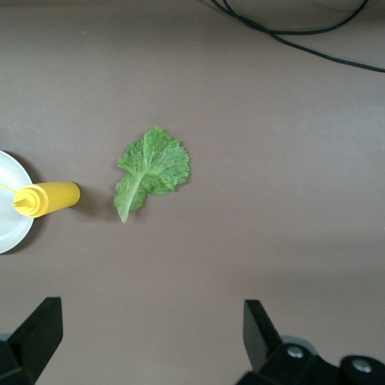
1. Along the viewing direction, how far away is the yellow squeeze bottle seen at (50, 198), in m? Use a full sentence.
From where the picture was taken, the yellow squeeze bottle seen at (50, 198) is about 0.439 metres away.
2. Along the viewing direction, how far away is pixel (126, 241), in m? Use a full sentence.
From where the picture was taken, pixel (126, 241) is about 0.570 metres away.
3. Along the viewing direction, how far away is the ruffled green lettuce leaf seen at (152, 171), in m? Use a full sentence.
From where the picture was taken, the ruffled green lettuce leaf seen at (152, 171) is about 0.541 metres away.
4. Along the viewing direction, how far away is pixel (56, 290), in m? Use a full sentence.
From where the picture was taken, pixel (56, 290) is about 0.574 metres away.
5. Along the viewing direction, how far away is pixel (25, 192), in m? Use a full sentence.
From where the picture was taken, pixel (25, 192) is about 0.414 metres away.
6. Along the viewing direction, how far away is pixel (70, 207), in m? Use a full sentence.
From where the picture was taken, pixel (70, 207) is about 0.564 metres away.
